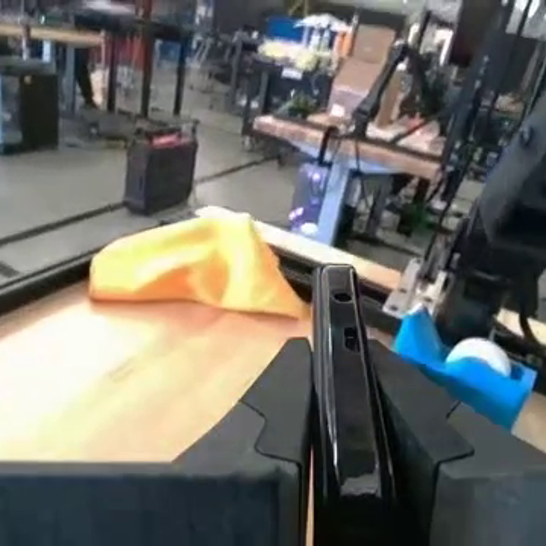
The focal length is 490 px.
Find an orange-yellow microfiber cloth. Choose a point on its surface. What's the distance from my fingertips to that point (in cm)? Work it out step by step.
Where the fingertips would meet: pixel (329, 363), depth ≈ 11.0 cm
Orange-yellow microfiber cloth: pixel (200, 260), depth ≈ 50.5 cm
Ahead = object depth − fingertip depth = 50.5 − 11.0 = 39.5 cm
Right of the fingertips ≈ -9.5 cm
Down from the fingertips ≈ -3.7 cm
Total distance = √(ahead² + right² + down²) = √(39.5² + (-9.5)² + (-3.7)²) = 40.8 cm
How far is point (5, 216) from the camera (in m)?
2.53
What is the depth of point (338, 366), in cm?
8.6
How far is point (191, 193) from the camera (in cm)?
332.7
